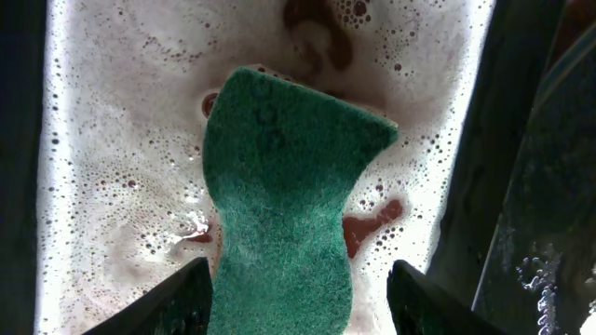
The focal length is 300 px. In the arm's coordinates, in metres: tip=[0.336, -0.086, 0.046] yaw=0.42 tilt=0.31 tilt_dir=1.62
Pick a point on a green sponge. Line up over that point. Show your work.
Green sponge: pixel (292, 145)
Spot straight below the gripper: (290, 242)
Offset right in the image ≈ 0.000 m
Offset up in the image ≈ 0.039 m
Image right, in the arm's axes = (cos(yaw), sin(yaw)) = (cos(0.42), sin(0.42)) = (0.913, 0.408)
Image up, in the arm's axes = (-sin(yaw), cos(yaw)) = (-0.408, 0.913)
Move = offset right × image right + offset up × image up = 0.000 × (0.913, 0.408) + 0.039 × (-0.408, 0.913) = (-0.016, 0.036) m
Target = tip + move = (0.336, -0.086) + (-0.016, 0.036) = (0.320, -0.050) m
Length of the move = √((-0.016)² + 0.036²) = 0.039 m
Already lined up (within 0.02 m)? 0.039 ≥ 0.02, so no
